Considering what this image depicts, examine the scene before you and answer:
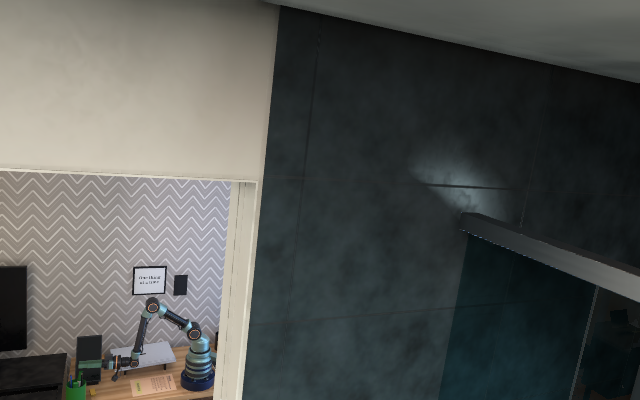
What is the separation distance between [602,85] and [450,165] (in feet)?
1.620

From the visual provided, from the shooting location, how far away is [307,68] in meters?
0.848

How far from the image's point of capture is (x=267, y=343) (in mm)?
941

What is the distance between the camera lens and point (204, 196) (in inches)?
104.90

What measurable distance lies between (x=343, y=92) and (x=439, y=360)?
2.313ft

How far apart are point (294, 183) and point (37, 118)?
43.1 centimetres

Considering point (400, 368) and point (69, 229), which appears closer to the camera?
point (400, 368)

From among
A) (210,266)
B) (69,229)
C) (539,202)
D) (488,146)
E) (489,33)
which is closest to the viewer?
(489,33)

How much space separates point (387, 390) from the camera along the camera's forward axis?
3.619ft

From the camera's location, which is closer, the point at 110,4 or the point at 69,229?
the point at 110,4

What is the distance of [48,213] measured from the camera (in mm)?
2359

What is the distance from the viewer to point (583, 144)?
3.908 feet

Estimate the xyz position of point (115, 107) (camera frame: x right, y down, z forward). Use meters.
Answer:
(-0.325, -0.147, 0.738)

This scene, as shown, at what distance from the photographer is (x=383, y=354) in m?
1.073

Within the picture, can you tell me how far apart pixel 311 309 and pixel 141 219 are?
1.858 m

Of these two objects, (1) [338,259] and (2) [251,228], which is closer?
(2) [251,228]

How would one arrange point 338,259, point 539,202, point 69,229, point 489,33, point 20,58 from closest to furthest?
point 20,58 → point 489,33 → point 338,259 → point 539,202 → point 69,229

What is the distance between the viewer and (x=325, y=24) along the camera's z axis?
844 millimetres

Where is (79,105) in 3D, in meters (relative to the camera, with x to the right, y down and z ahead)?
(-0.371, -0.146, 0.717)

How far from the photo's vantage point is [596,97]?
1172mm

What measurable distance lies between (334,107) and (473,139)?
35.5 cm

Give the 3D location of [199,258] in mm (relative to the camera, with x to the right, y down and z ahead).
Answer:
(-709, 344, 2733)

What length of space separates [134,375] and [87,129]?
6.903ft
